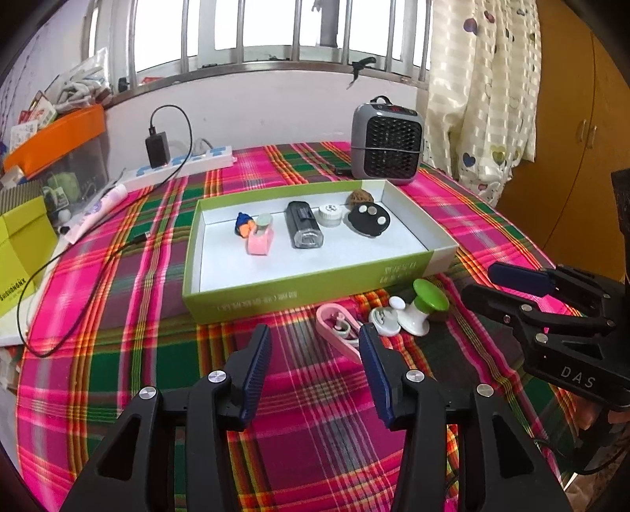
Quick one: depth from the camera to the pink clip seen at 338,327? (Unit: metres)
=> 0.163
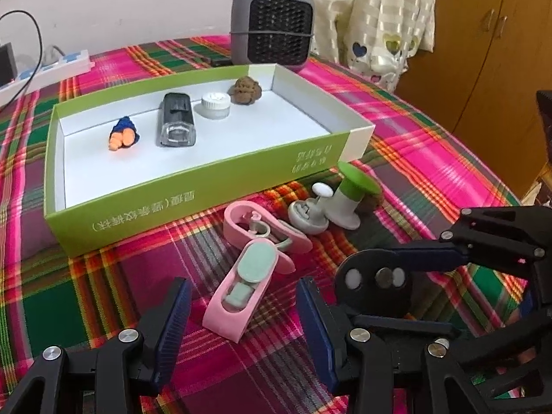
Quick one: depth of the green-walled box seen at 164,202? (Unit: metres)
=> 0.139
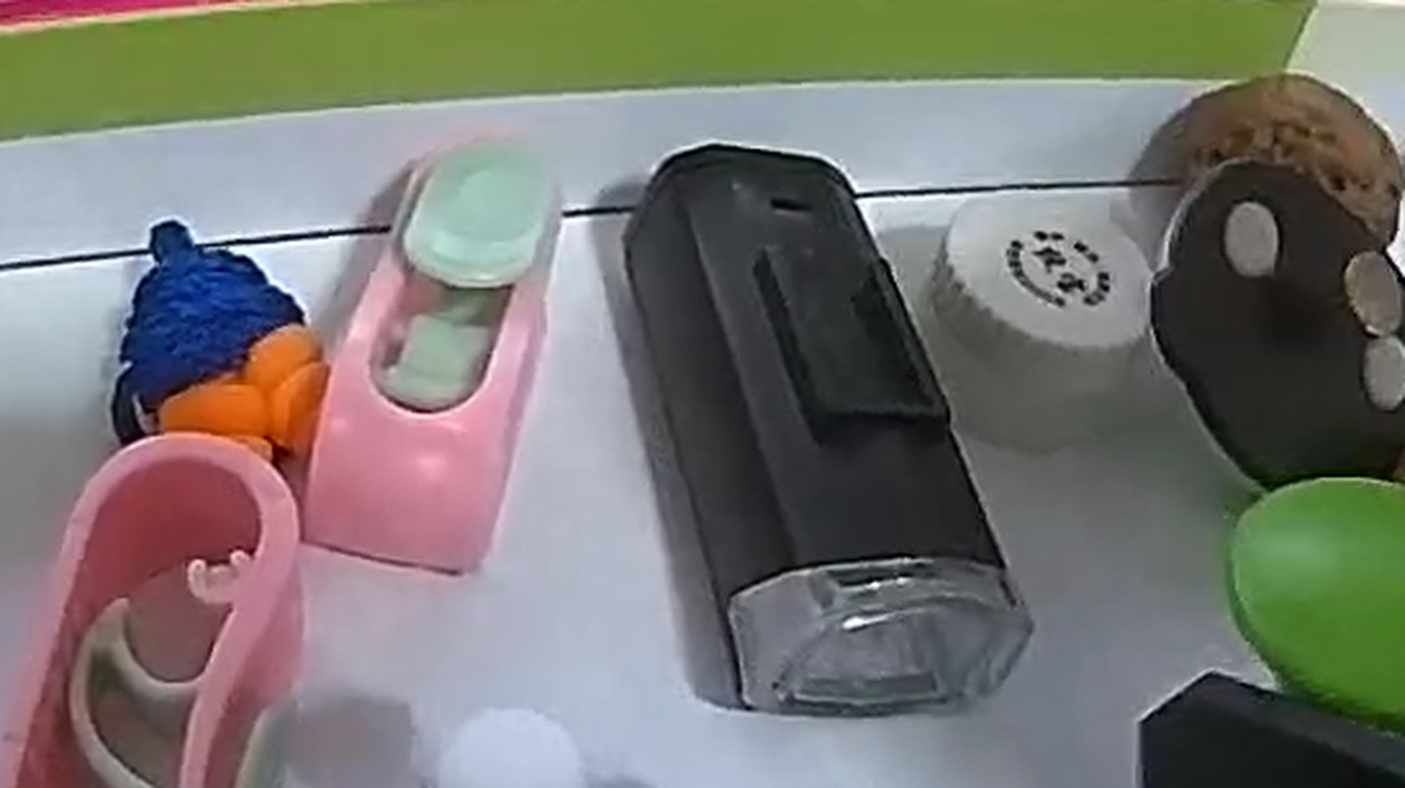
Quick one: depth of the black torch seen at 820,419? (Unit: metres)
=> 0.153
